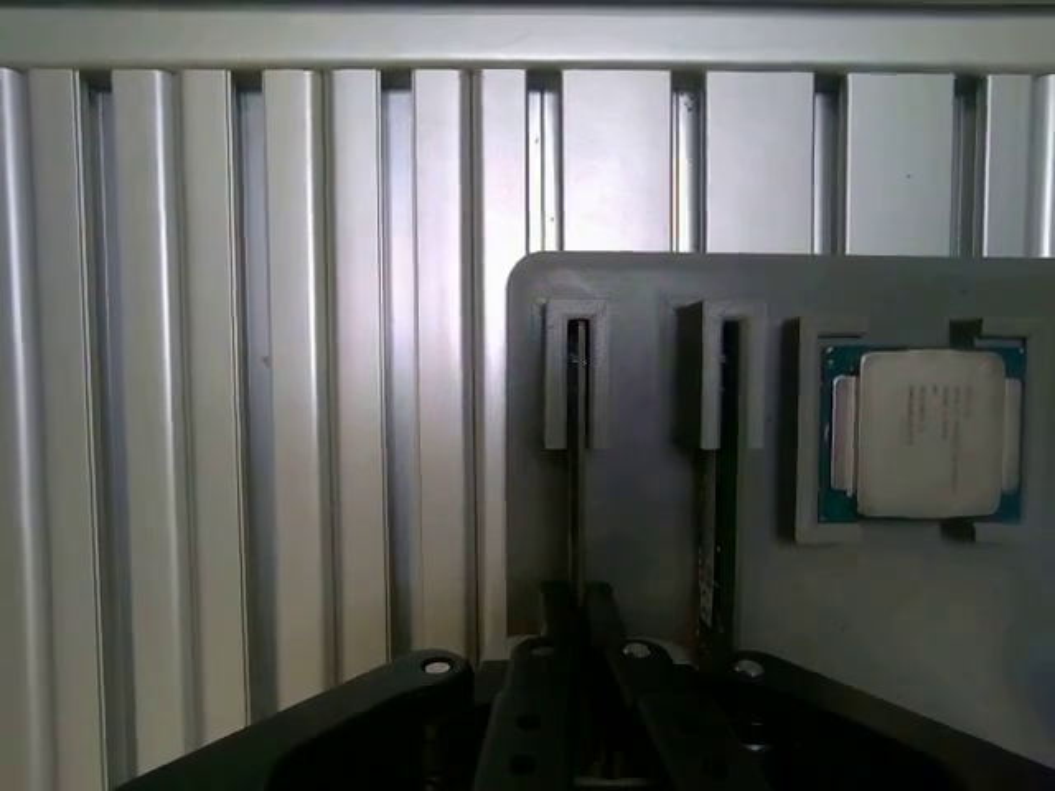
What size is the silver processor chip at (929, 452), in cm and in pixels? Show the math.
True span ~ 4.2 cm
Edge pixels: (928, 518), (932, 350)
Span in the image = sqrt((932 - 928)**2 + (518 - 350)**2) = 168 px
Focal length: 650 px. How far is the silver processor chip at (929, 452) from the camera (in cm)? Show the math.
Depth = focal length * true span / span in the image = 650 * 4.2 / 168 = 16.2 cm
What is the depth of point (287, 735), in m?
0.08
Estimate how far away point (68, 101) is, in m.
0.17
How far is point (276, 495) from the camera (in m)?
0.18
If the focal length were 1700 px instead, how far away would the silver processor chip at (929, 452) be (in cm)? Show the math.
Depth = focal length * true span / span in the image = 1700 * 4.2 / 168 = 42.5 cm
